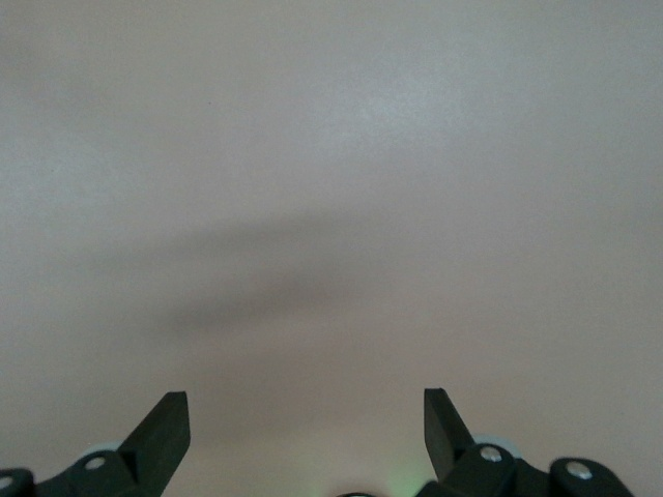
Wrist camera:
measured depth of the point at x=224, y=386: 64.1 centimeters
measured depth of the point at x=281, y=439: 65.9 centimeters
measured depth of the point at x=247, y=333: 62.2 centimeters
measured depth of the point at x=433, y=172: 56.6 centimeters
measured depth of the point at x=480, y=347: 62.1 centimeters
